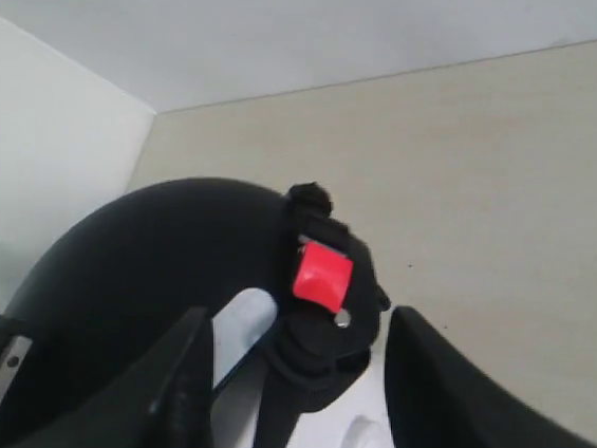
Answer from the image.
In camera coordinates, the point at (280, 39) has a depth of 70.1 centimeters.
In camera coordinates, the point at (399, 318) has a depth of 11.2 centimeters.
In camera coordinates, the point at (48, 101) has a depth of 97.5 centimeters.
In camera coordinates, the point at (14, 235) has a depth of 93.1 centimeters.
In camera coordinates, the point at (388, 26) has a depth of 61.0 centimeters.
